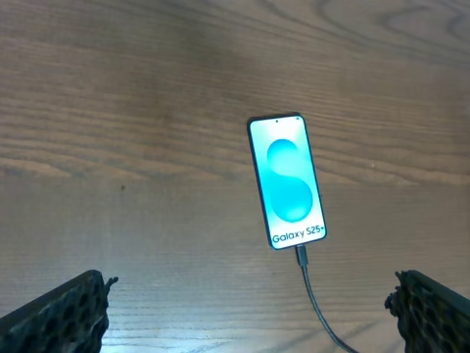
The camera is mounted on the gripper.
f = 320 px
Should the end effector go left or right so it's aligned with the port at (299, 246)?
right
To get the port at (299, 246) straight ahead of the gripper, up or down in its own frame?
down
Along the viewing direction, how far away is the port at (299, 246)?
38.5 cm
